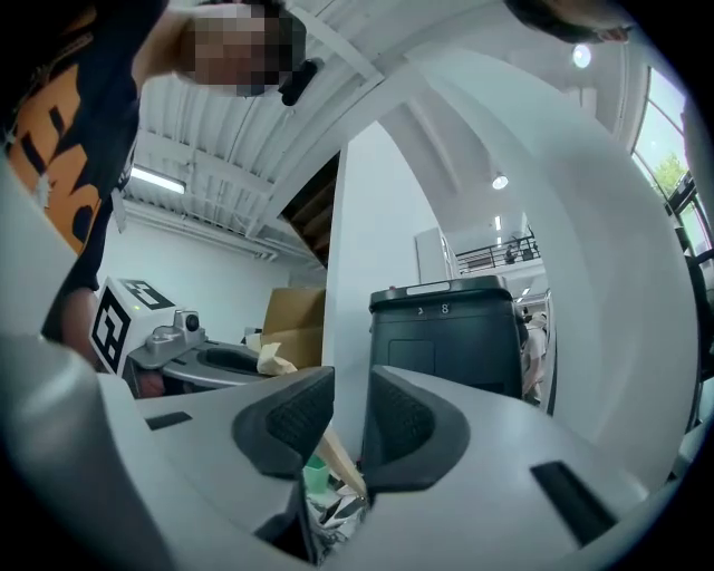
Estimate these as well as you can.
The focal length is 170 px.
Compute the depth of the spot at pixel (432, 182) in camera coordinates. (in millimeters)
About 3774 millimeters

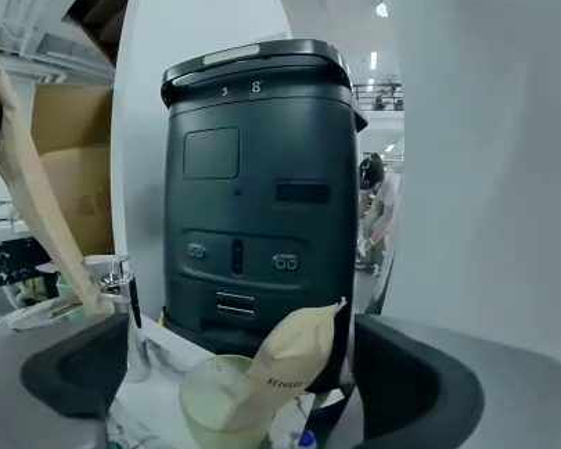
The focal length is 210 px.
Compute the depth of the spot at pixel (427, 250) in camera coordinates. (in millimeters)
About 284 millimeters

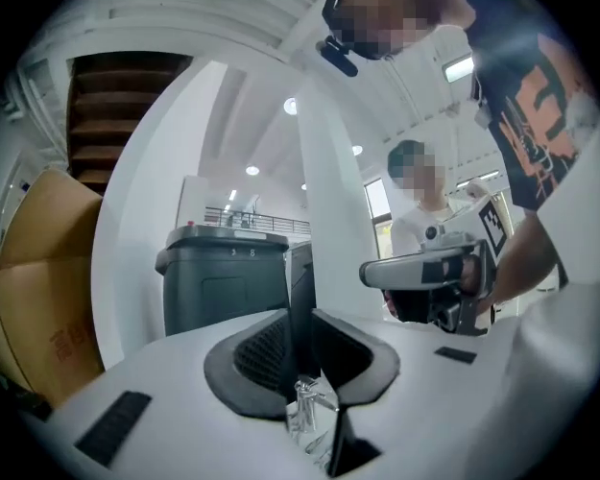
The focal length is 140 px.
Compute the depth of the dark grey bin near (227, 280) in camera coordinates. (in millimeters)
About 482 millimeters

